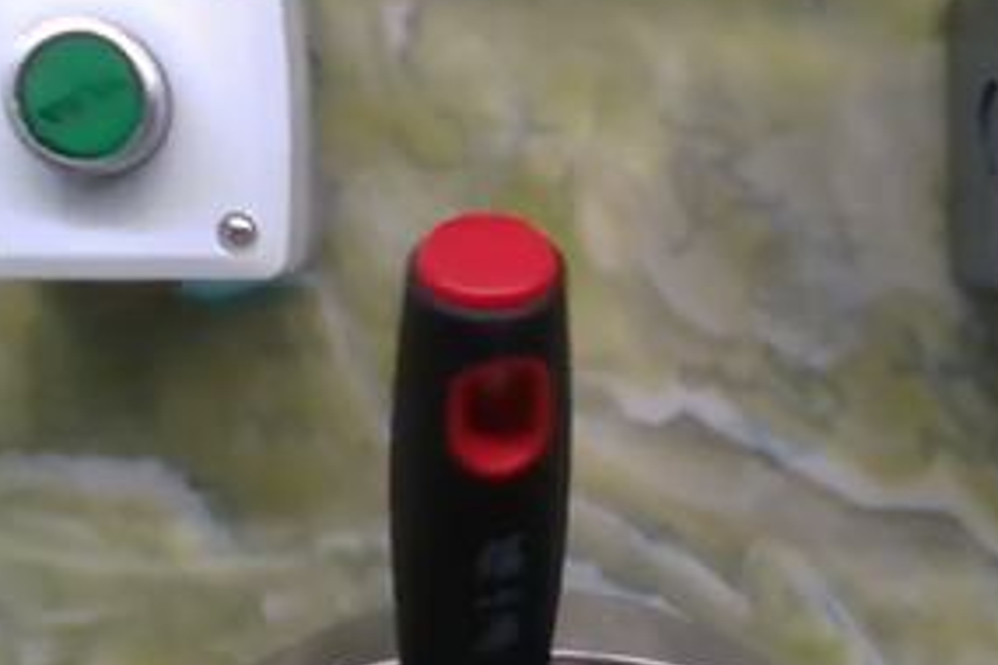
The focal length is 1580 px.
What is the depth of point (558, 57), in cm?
38.4
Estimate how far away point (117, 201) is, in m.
0.312
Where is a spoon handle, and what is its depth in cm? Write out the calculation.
Location: (474, 540)
Endpoints: (393, 546), (562, 546)
Span in the image = 562 - 393 = 169 px
Real span ≈ 2.3 cm
Distance from the camera = focal length * real span / span in the image = 1580 * 2.3 / 169 = 21.5 cm
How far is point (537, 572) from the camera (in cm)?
22.0
